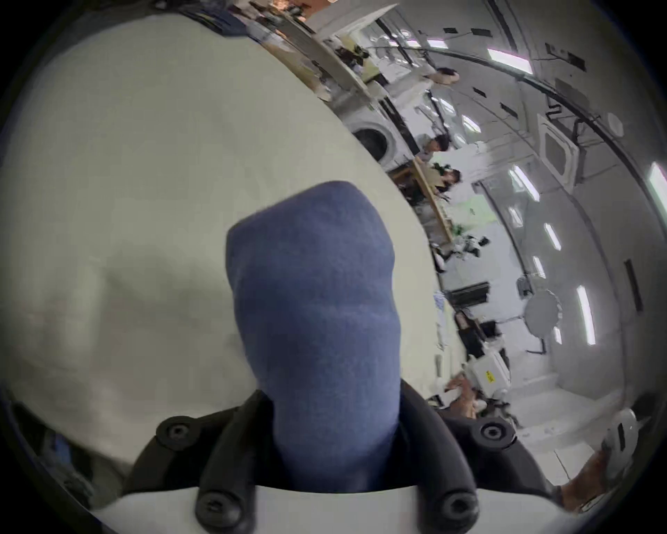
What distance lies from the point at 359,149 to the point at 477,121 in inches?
332.14

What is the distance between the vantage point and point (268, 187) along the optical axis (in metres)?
0.284

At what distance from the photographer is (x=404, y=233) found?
88.7cm

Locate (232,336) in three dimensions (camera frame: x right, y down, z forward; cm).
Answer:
(-10.6, 7.3, 18.3)

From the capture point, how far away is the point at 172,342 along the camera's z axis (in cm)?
13.2

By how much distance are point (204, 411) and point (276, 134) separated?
0.463 m

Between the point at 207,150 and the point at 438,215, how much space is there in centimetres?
223.0

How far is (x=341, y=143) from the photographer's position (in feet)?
2.092

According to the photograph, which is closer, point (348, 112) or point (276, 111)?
point (276, 111)

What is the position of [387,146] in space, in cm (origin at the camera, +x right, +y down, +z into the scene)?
(42.0, -94.7, 132.7)

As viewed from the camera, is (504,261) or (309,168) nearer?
(309,168)

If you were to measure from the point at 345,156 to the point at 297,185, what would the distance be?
370 mm

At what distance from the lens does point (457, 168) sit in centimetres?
530.9

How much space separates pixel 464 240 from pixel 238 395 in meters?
4.865

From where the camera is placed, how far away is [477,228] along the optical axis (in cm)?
424.9

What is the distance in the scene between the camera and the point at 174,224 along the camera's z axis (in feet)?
0.523

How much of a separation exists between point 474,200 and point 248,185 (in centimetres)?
629.5

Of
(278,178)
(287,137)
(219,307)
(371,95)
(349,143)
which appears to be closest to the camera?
(219,307)

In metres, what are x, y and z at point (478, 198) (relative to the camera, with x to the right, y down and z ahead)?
(4.179, -1.996, 4.519)

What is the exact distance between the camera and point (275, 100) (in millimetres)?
374

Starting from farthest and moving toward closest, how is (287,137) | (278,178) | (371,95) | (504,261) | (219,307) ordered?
(504,261) > (371,95) > (287,137) > (278,178) > (219,307)

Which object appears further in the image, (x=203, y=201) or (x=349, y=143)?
(x=349, y=143)

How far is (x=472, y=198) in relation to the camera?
183.20 inches
